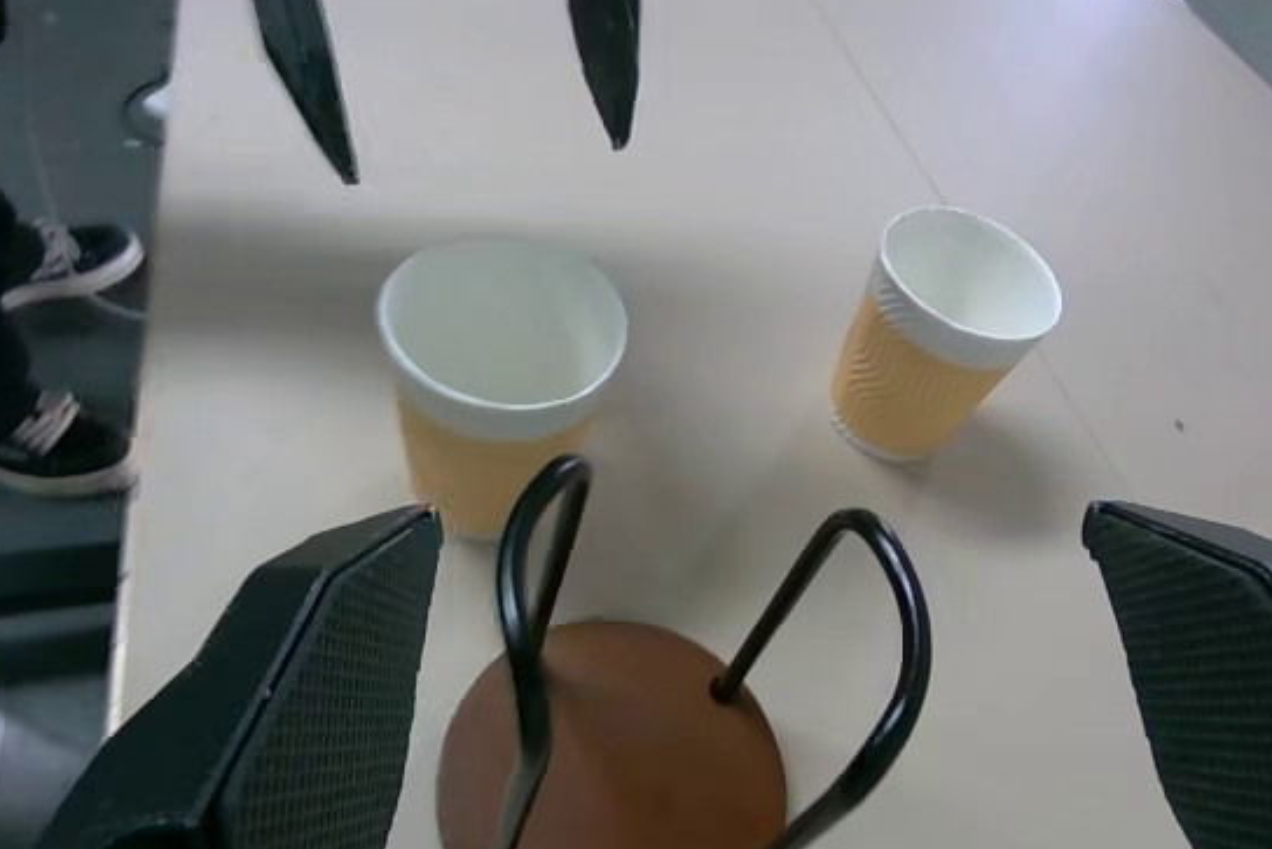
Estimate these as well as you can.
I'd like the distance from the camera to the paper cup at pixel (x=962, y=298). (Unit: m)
Maybe 0.380 meters.
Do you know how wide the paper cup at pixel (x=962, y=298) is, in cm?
I'd say 6.3 centimeters.
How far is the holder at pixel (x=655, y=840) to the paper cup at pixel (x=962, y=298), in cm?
Somewhere around 24.2 centimeters.
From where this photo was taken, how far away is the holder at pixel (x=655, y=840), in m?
Approximately 0.269 meters.
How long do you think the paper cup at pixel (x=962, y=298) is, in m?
Roughly 0.102 meters.
